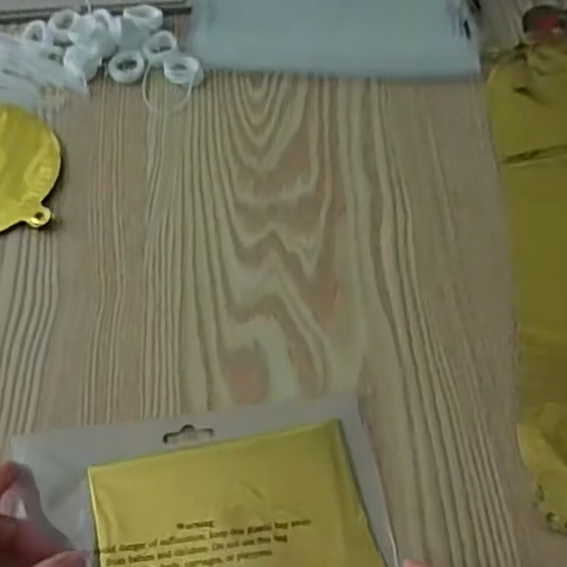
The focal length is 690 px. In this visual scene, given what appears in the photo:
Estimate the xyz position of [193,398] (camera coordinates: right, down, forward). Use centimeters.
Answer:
(-5.1, 6.5, 38.7)

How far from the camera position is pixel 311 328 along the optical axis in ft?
1.370

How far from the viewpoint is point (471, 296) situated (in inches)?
17.36

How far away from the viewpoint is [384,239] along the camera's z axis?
456mm

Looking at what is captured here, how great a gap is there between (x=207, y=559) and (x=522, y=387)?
0.671 ft

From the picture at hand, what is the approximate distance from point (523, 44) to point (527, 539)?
37.2 centimetres

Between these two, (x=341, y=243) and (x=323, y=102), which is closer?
(x=341, y=243)

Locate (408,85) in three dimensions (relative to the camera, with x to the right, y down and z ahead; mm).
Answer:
(91, -145, 526)

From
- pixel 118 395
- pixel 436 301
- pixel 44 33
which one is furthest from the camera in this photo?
pixel 44 33

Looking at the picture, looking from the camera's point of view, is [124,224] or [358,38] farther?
[358,38]

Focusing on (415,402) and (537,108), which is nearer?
(415,402)

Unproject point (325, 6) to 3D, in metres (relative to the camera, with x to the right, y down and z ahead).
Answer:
(0.032, -0.215, 0.552)

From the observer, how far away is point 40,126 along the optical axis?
47.3 centimetres

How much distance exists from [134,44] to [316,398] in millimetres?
297

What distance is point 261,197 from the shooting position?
0.463 m

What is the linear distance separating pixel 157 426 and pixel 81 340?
0.231ft

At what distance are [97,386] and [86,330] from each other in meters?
0.037

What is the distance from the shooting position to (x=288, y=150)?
1.594ft

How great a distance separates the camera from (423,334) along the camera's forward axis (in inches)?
16.69

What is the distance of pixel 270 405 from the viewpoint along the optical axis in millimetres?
390

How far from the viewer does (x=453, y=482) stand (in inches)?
15.01

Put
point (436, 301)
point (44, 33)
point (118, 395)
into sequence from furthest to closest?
point (44, 33) → point (436, 301) → point (118, 395)
